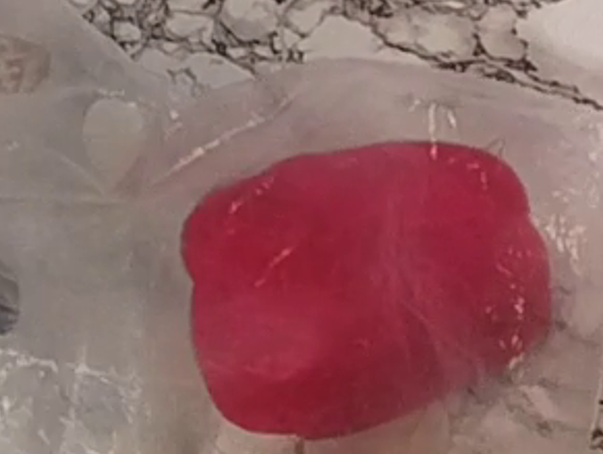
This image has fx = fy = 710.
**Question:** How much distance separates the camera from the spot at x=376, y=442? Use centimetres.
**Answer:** 20.4 cm

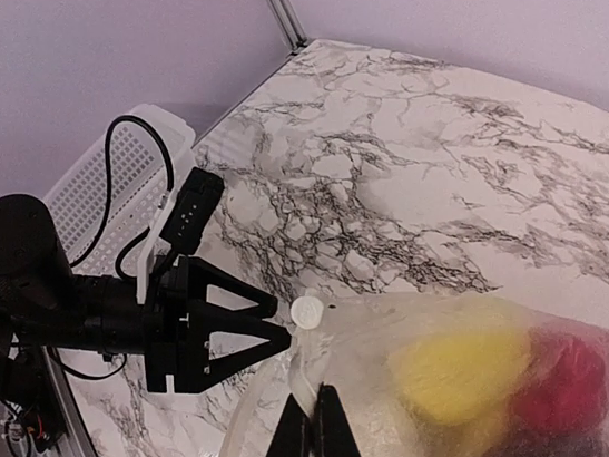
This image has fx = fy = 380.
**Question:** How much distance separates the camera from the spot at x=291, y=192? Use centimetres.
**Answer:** 47.2 cm

